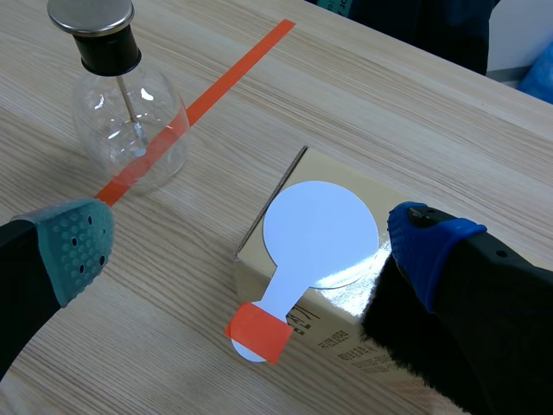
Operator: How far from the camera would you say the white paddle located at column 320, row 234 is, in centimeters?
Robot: 20.1cm
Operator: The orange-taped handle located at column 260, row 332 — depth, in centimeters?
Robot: 17.1cm
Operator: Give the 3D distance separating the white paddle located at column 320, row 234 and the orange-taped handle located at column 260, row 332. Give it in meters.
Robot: 0.065m
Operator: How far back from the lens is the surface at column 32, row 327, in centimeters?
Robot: 8.2cm
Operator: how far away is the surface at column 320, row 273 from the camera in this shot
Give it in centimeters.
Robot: 19.0cm
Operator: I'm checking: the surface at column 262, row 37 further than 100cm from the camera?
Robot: no
